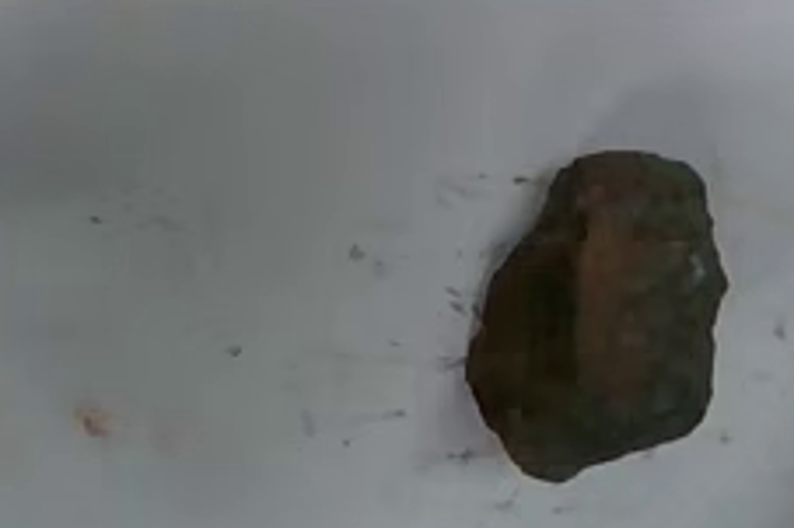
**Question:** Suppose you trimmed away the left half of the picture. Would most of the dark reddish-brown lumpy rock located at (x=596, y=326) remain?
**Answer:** yes

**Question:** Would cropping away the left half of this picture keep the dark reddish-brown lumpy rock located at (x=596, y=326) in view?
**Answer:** yes

